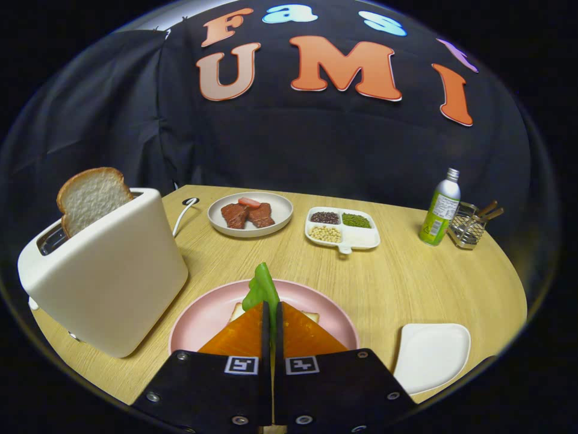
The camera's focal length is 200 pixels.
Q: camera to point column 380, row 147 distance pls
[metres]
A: Depth: 0.592 metres.
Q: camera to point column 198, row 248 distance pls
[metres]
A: Depth: 0.363 metres.
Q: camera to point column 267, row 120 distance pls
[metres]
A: Depth: 0.661 metres.
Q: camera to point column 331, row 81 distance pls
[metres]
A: Depth: 0.508 metres.
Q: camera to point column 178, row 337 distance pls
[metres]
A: Depth: 0.154 metres.
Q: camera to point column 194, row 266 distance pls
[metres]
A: Depth: 0.312 metres.
